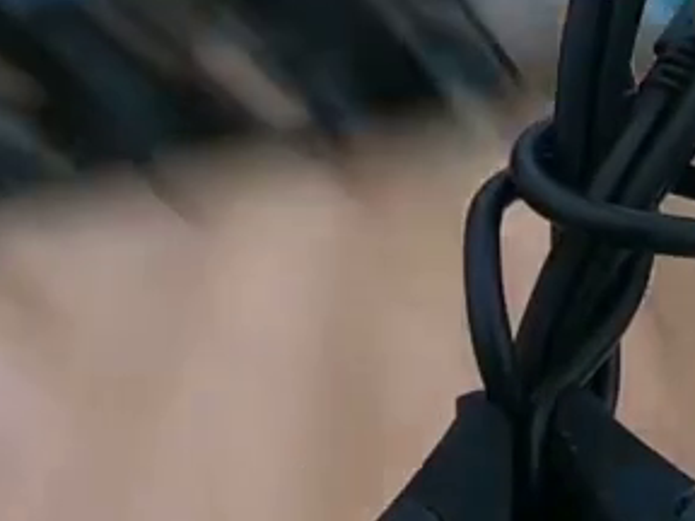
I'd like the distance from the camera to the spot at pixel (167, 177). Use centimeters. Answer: 56
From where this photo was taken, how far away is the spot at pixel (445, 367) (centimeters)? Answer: 35
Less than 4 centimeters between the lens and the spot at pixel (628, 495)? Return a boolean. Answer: False
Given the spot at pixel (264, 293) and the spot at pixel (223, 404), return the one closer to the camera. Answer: spot at pixel (223, 404)
